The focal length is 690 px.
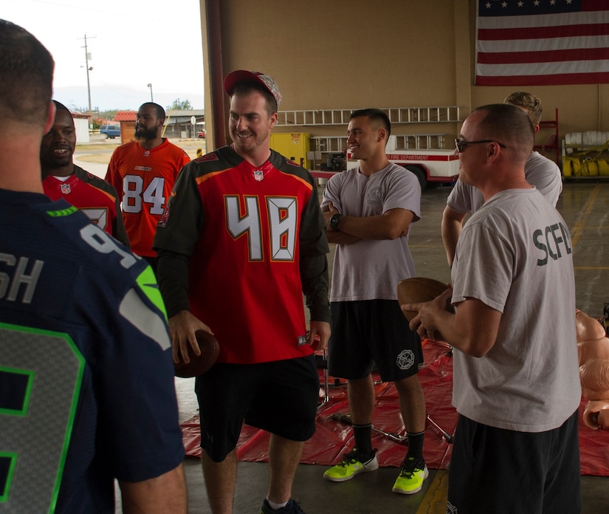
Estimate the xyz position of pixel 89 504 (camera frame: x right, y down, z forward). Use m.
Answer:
(-0.40, 0.46, 1.28)

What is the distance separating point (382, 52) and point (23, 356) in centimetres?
2281

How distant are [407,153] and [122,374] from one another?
63.4ft

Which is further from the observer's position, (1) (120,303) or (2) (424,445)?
(2) (424,445)

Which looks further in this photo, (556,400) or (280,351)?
(280,351)

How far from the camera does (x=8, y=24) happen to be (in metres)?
1.23

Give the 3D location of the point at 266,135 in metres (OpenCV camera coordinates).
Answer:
(-0.18, -0.58, 3.29)

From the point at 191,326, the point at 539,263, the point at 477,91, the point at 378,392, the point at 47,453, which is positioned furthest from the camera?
the point at 477,91

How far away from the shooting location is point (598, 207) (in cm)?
1522

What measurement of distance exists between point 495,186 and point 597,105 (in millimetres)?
20811

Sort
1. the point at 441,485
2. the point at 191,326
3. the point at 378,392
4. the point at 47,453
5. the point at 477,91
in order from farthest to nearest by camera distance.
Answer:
the point at 477,91 → the point at 378,392 → the point at 441,485 → the point at 191,326 → the point at 47,453

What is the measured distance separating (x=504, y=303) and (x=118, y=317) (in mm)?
1482

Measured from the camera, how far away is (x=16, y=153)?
3.90 ft

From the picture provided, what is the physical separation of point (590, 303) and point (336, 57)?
673 inches

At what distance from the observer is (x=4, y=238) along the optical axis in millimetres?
1158

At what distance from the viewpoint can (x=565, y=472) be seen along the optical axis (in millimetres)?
2555

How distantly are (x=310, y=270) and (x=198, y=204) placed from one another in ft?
2.34

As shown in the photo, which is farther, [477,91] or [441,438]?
[477,91]

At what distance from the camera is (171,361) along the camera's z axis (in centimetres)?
132

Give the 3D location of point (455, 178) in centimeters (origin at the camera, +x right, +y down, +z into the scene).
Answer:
(432, -226, 1970)

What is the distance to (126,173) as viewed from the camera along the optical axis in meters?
6.58

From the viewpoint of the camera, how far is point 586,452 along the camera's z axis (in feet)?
14.3

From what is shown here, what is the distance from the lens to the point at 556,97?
21406mm
